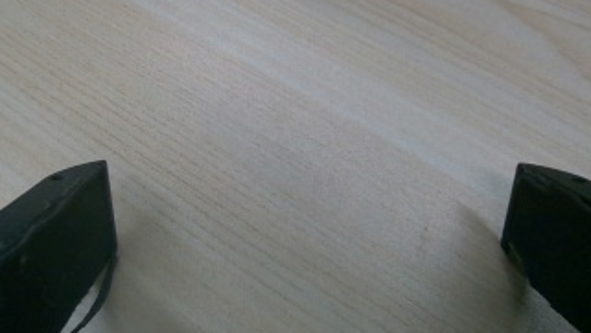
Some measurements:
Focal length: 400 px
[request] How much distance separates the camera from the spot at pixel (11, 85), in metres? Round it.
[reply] That's 0.11 m.
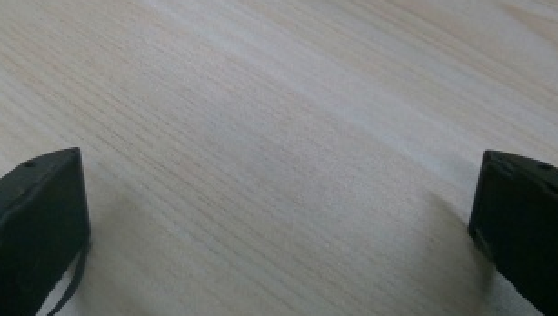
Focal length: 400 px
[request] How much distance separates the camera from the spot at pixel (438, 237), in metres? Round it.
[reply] That's 0.10 m.
